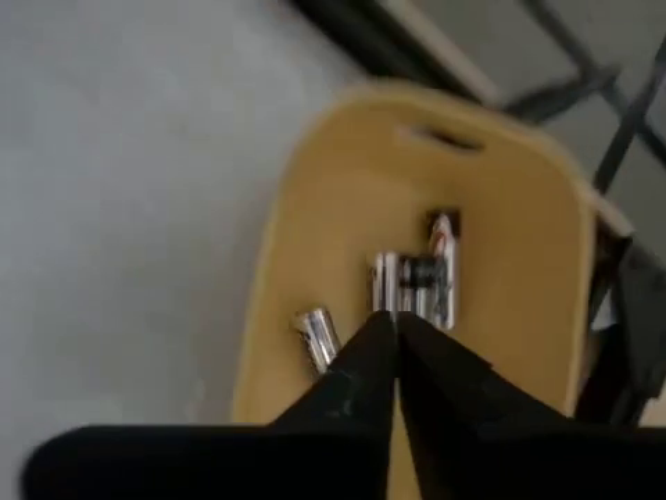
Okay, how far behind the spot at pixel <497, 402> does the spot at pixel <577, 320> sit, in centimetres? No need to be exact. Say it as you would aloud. Eight centimetres
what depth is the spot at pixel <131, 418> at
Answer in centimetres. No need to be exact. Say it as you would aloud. Fifteen centimetres
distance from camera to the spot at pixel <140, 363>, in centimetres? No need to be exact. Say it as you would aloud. Fifteen centimetres
